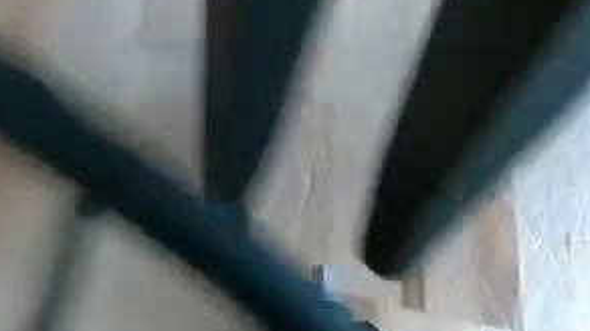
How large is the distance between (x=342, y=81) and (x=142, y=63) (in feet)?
0.119

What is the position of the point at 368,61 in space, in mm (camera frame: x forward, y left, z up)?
(127, -14, 19)

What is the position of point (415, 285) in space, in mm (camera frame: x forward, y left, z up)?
(109, -20, -20)

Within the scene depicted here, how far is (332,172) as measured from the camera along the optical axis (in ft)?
0.372

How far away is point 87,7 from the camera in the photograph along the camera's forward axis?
11.0 centimetres

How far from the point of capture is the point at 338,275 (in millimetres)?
105

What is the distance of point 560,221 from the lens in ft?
0.417

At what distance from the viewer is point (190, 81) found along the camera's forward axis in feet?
0.364

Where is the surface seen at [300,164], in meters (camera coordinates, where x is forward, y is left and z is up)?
(0.112, -0.001, 0.000)

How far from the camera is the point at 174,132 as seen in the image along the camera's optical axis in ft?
0.345

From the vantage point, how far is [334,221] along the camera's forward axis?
0.109 meters

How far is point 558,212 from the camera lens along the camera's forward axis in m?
0.128

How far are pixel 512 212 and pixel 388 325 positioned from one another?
0.119 feet

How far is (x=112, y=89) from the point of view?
105 millimetres
